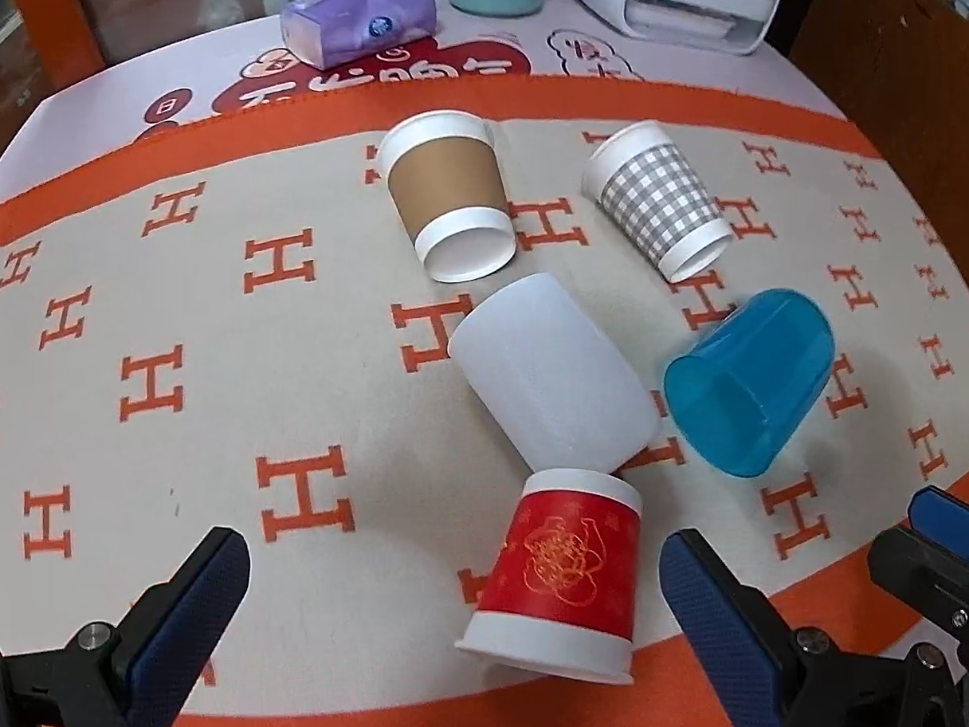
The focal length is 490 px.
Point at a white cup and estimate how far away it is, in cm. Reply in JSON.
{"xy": [559, 388], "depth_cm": 19.8}
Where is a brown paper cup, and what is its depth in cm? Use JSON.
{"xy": [440, 168], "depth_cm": 24.4}
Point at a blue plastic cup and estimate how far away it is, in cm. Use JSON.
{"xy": [750, 381], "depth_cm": 18.9}
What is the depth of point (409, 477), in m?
0.23
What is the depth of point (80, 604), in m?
0.20
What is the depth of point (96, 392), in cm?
24.8
